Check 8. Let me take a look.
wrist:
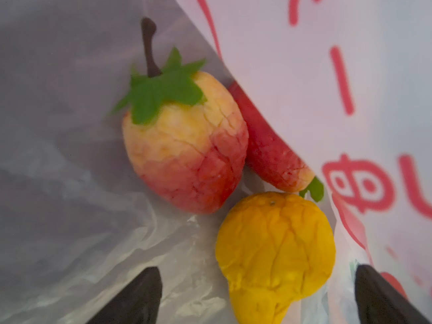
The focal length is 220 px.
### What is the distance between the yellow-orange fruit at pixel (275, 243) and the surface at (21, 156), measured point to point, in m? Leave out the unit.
0.110

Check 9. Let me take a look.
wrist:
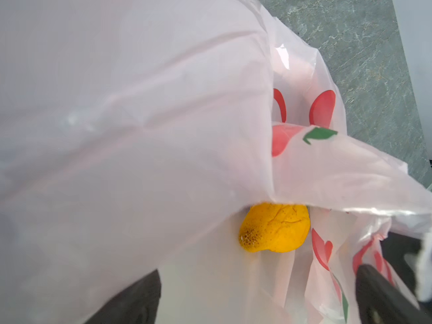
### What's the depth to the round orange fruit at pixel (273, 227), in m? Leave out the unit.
0.219

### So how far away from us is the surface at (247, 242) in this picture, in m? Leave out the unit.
0.238

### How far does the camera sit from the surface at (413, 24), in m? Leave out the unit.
0.365

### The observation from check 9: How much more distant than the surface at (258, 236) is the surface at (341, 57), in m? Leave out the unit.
0.098

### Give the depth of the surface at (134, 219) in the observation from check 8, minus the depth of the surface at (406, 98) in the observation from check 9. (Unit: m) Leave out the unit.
-0.261

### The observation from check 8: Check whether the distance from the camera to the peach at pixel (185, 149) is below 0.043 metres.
no

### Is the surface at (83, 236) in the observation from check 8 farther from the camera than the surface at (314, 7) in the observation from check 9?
no

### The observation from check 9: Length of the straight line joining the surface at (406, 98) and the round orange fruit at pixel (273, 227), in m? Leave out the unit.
0.396

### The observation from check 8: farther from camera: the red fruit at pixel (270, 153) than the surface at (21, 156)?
yes

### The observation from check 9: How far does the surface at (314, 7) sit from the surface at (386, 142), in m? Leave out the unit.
0.253

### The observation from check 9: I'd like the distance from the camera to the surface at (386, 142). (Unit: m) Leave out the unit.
0.362

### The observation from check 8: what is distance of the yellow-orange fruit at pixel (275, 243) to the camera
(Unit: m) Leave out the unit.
0.111

